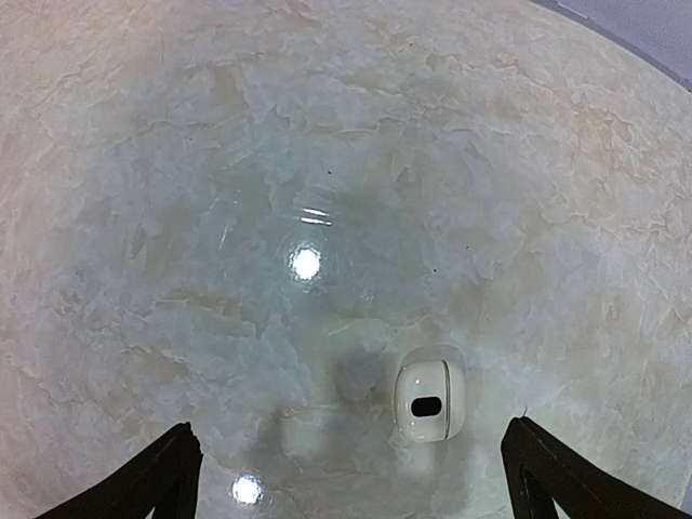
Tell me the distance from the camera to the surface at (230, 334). About 23.3 centimeters from the camera.
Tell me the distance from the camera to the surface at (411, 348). About 23.7 centimeters from the camera.
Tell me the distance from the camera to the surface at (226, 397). About 22.6 centimeters from the camera.
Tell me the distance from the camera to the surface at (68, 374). About 22.0 centimeters from the camera.
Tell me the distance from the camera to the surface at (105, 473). About 20.9 centimeters from the camera.
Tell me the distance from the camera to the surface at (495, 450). About 22.7 centimeters from the camera.
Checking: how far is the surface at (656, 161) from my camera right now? Close to 27.7 centimeters.
